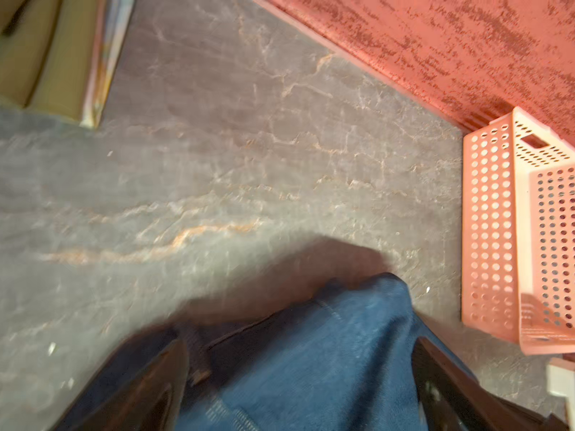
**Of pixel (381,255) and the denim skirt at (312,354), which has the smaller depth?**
denim skirt at (312,354)

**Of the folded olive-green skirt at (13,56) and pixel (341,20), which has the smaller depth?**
folded olive-green skirt at (13,56)

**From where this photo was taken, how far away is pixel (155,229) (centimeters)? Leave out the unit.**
22.9

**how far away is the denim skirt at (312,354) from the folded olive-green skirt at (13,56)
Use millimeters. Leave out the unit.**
299

